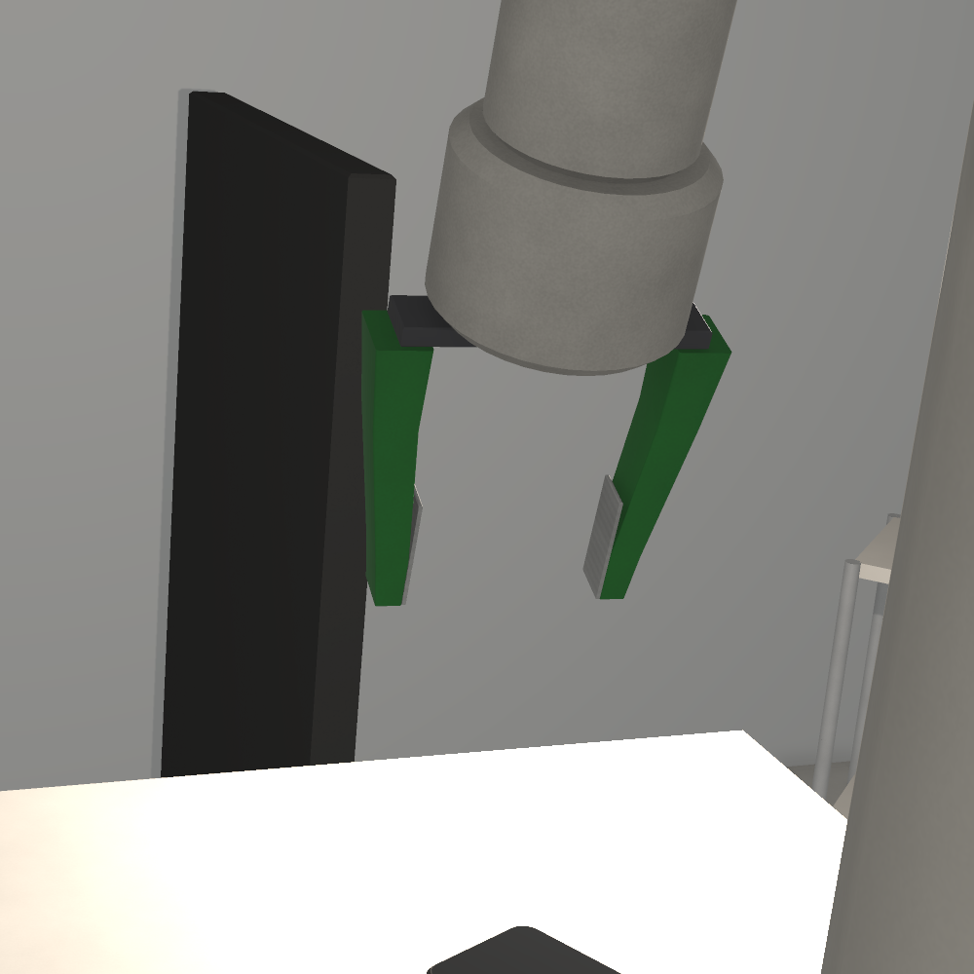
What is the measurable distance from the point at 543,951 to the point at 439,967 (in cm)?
4.9

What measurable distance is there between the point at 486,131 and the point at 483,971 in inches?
17.52

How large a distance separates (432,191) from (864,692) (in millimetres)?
1165

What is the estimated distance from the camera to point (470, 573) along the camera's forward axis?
3.039 m

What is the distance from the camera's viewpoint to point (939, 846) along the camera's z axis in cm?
17.3

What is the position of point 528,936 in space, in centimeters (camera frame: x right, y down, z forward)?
(1.8, 19.8, 86.0)

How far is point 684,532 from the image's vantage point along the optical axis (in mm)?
3157

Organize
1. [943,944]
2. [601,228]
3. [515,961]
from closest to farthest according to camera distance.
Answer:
[943,944] → [601,228] → [515,961]

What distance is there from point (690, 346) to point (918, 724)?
14.57 inches

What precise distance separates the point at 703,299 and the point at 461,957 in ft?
7.500

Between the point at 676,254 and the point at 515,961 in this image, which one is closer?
the point at 676,254

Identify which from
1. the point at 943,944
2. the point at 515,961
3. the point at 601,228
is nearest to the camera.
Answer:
the point at 943,944

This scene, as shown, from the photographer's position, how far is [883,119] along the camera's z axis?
10.044 ft

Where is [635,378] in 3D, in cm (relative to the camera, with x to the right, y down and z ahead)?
(23.1, -16.9, 304.1)

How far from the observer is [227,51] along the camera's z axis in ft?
8.737

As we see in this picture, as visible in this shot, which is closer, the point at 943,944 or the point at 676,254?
the point at 943,944

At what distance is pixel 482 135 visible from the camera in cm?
49.3

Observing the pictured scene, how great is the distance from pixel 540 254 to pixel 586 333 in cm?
2.5

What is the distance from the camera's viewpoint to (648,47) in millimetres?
459

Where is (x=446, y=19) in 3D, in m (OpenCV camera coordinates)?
(-0.057, -0.660, 2.760)

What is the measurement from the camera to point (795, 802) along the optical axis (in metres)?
1.035

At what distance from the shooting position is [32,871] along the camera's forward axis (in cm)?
89.4
